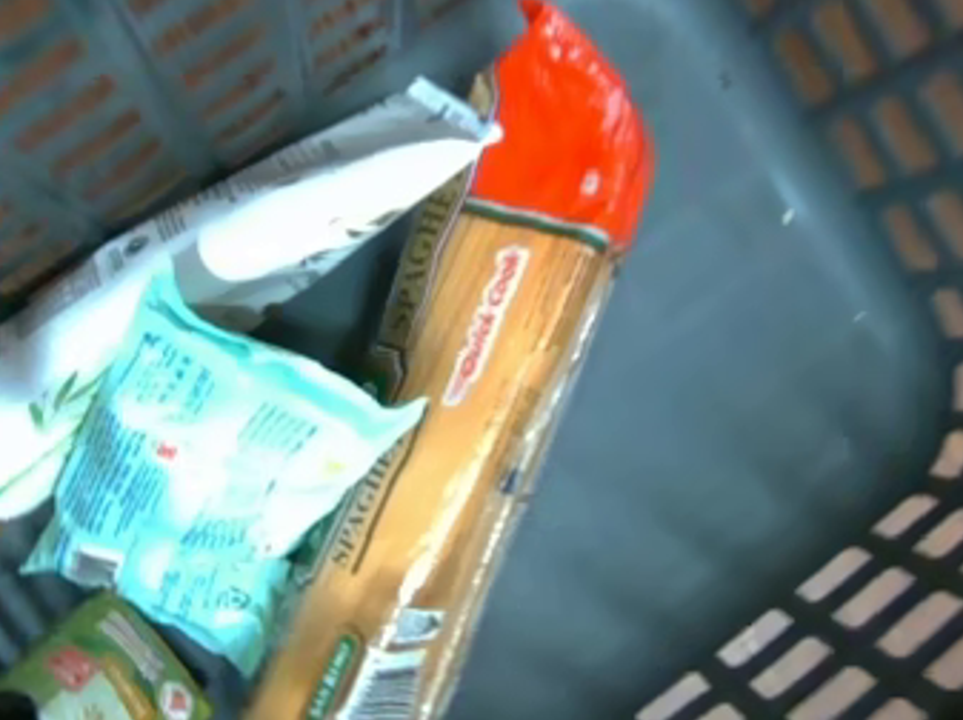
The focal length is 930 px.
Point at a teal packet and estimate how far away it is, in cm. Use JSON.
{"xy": [227, 444], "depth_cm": 26.4}
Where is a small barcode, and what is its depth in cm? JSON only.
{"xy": [381, 707], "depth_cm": 27.6}
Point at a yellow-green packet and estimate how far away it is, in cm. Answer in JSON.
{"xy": [127, 710], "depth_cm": 27.3}
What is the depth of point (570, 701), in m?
0.343
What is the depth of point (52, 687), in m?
0.257
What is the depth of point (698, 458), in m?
0.346
